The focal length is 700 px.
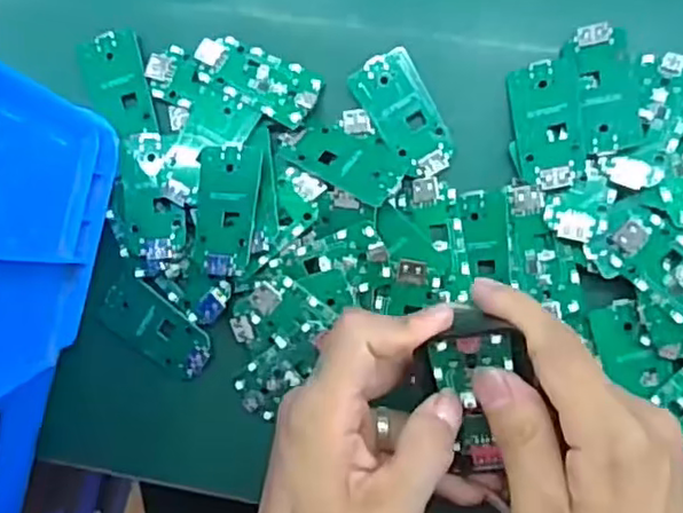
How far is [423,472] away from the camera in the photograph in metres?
0.265

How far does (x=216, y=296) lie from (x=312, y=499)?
12.7 centimetres

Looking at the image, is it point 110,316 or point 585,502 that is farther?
point 110,316

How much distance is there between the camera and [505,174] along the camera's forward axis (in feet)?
1.120

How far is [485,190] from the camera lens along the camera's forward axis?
0.340 meters

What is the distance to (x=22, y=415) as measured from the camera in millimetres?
349

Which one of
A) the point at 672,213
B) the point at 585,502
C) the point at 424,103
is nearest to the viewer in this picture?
the point at 585,502

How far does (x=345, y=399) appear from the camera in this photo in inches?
10.18

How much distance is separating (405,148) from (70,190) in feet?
0.542

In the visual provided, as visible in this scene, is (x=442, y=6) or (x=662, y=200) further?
(x=442, y=6)

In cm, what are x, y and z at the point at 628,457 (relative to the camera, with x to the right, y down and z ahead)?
(9.9, 6.9, 24.1)

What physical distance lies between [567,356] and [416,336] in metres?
0.055

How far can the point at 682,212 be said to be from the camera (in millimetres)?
315

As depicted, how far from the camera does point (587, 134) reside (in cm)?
32.6

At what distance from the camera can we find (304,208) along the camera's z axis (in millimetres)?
346

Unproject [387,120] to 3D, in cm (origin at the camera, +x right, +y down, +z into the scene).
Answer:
(2.3, -6.7, 34.7)

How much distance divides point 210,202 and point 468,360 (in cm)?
14.6

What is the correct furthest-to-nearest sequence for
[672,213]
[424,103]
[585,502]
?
[424,103] > [672,213] > [585,502]

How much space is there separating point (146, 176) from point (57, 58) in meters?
0.082

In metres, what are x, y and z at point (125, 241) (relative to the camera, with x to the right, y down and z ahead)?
(-0.110, -0.008, 0.357)

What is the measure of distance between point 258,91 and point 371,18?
0.231ft

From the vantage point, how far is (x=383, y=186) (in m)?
0.330

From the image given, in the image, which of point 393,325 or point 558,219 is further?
point 558,219
